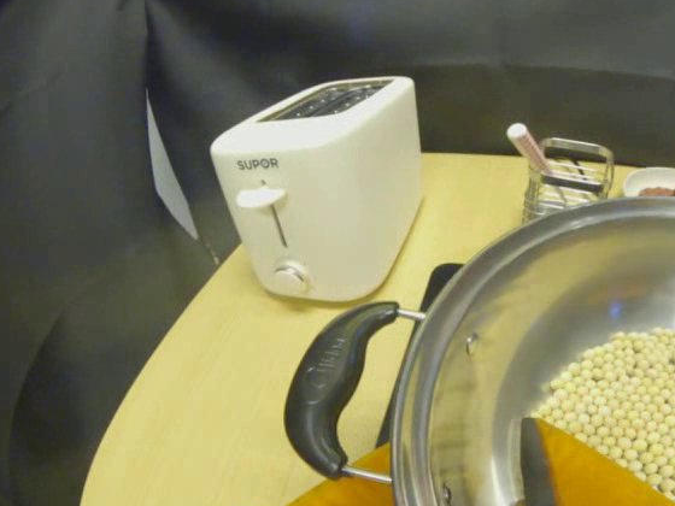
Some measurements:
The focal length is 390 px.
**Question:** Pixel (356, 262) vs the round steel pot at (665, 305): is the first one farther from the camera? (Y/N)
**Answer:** Y

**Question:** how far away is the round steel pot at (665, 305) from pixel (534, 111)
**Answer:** I get 448 millimeters.

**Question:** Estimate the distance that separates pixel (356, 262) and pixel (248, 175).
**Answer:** About 112 millimeters apart.

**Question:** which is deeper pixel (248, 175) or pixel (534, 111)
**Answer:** Looks like pixel (534, 111).

